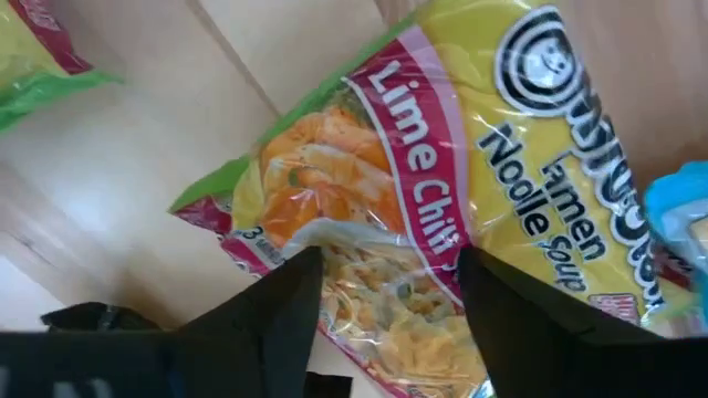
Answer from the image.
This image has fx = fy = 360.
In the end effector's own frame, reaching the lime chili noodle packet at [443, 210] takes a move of 1.0 cm to the right, 2.2 cm up and 1.2 cm back.
